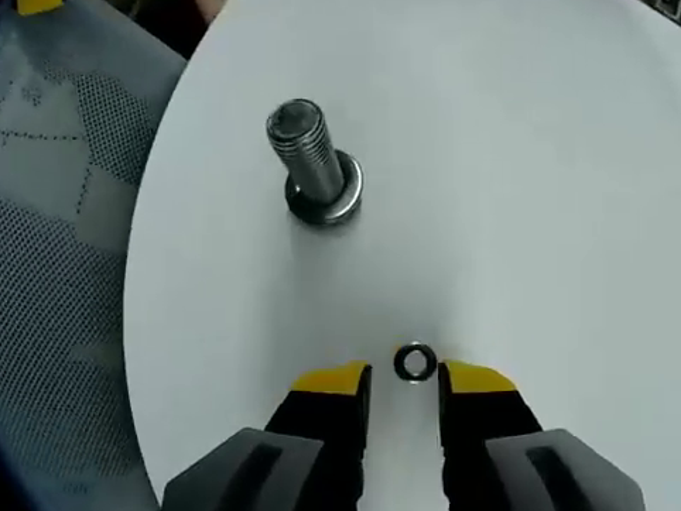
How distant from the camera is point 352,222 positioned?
0.148 metres

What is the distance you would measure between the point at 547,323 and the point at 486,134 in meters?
0.112

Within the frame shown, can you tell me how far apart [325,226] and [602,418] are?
200 millimetres

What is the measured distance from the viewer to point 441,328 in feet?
0.435

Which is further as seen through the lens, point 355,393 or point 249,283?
point 249,283

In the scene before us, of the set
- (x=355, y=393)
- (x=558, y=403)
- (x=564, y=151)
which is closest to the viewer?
(x=355, y=393)

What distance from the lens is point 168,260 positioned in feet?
0.533

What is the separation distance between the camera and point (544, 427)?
113mm

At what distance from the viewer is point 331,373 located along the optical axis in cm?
9.7

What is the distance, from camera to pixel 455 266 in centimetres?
13.7

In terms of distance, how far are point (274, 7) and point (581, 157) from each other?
0.920 ft

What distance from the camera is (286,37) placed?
18.5 cm

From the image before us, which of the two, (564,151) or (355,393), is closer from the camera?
(355,393)

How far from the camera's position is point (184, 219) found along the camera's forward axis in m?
0.165

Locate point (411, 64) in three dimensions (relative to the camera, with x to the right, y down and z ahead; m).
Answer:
(0.043, -0.125, 0.163)

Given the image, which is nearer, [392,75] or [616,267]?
[616,267]

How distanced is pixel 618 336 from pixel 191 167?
284mm

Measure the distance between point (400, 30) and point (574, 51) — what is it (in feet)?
0.508

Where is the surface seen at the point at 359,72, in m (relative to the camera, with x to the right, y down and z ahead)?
(0.008, -0.117, 0.167)

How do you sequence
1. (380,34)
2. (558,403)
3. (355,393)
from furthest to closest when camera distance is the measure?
(380,34)
(558,403)
(355,393)

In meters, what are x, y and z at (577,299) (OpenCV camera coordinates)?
(0.124, 0.027, 0.122)

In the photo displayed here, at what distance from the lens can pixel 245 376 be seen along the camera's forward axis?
0.143 meters

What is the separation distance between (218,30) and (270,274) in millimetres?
238
